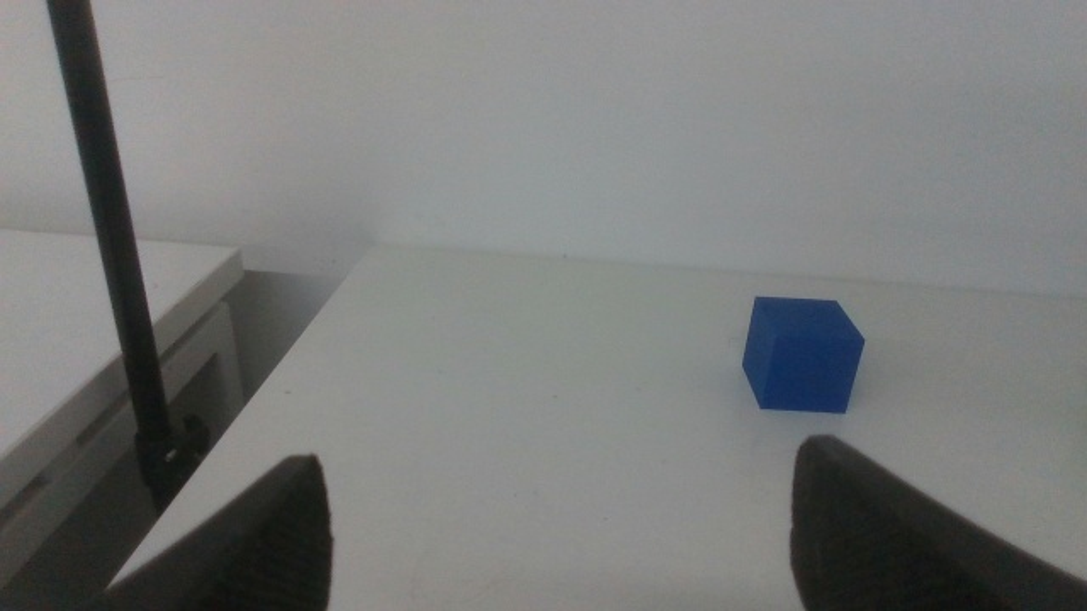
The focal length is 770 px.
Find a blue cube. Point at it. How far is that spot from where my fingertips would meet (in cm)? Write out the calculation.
Where the fingertips would meet: at (568, 506), depth ≈ 11.9 cm
Blue cube: at (802, 355), depth ≈ 44.5 cm
Ahead = object depth − fingertip depth = 44.5 − 11.9 = 32.6 cm
Right of the fingertips ≈ 14.6 cm
Down from the fingertips ≈ -0.2 cm
Straight-line distance = √(ahead² + right² + down²) = √(32.6² + 14.6² + (-0.2)²) = 35.7 cm
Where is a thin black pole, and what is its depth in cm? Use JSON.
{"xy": [118, 255], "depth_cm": 44.1}
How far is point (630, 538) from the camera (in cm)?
36.4
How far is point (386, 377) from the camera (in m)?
0.48
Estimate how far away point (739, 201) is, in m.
0.62
